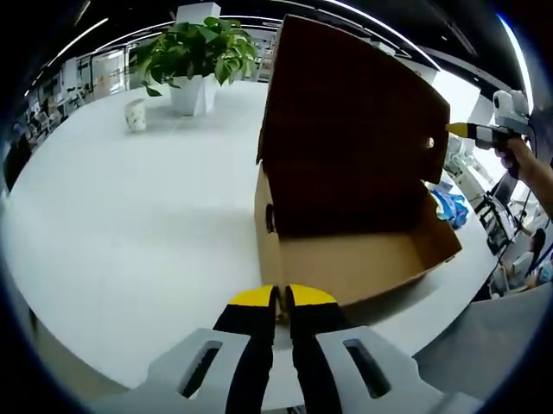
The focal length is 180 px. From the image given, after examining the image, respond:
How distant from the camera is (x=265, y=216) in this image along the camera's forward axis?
15.5 cm

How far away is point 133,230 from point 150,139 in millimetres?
269

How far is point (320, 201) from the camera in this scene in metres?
0.243

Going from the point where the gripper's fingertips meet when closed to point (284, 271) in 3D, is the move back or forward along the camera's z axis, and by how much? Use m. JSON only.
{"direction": "forward", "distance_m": 0.075}

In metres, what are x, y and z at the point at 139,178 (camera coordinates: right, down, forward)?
(-0.259, -0.047, 0.254)

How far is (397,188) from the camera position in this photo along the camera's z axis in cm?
25.6

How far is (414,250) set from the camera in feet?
0.857

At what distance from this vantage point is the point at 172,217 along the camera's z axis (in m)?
0.224

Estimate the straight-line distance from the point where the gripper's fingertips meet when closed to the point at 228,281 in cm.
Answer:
9.3

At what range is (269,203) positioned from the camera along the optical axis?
0.146m

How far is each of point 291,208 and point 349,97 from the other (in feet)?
0.519

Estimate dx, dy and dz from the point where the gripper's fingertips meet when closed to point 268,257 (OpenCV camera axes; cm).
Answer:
(-1.0, -0.7, 2.3)

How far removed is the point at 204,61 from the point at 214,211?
1.244 feet

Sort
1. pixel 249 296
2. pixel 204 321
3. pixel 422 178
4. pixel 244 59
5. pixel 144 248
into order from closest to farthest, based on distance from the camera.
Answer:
pixel 249 296, pixel 204 321, pixel 144 248, pixel 422 178, pixel 244 59

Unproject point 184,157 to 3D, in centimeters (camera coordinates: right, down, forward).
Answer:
(-19.3, -9.4, 31.3)

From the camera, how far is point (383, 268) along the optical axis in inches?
8.98

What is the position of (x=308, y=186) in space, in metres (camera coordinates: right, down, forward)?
(0.032, -0.023, 0.228)

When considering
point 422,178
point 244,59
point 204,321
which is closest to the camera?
point 204,321

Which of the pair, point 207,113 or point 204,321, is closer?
point 204,321

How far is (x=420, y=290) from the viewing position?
21.6 cm

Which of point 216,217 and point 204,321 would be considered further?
point 216,217

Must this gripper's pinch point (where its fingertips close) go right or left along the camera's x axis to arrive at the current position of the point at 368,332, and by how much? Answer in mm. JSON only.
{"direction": "right", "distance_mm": 37}

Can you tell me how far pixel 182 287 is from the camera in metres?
0.168

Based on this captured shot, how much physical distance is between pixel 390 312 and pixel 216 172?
0.354 m

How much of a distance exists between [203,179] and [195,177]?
0.016 metres

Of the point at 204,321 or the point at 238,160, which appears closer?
the point at 204,321

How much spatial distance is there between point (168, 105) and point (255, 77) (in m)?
2.661
